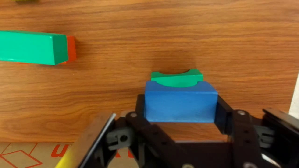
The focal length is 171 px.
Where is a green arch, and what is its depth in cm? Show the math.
Pixel: (177, 80)
Edges: (152, 81), (203, 76)
Size in pixels = sqrt((203 - 152)^2 + (81 - 76)^2) = 51 px
True size ≈ 5.1 cm
Depth = focal length * true size / size in pixels = 171 * 5.1 / 51 = 17.1 cm
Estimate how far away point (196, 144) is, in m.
0.09
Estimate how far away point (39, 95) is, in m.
0.26
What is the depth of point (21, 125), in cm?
27.9
